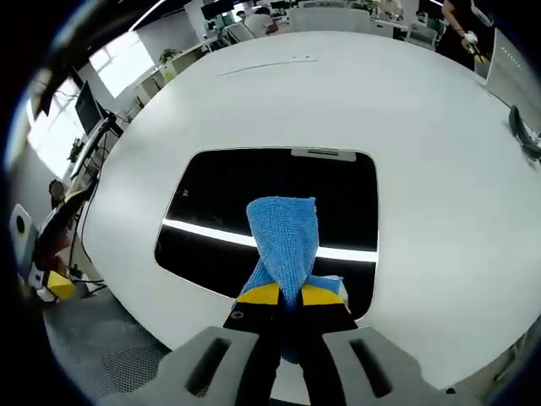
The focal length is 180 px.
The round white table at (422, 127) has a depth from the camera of 17 cm.
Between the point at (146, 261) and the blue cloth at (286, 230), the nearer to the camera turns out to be the blue cloth at (286, 230).
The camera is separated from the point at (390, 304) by 11 cm.
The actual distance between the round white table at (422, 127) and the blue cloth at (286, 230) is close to 23 cm.
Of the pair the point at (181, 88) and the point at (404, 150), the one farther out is the point at (181, 88).
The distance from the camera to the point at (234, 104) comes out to 26 cm.
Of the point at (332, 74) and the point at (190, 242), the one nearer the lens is the point at (190, 242).
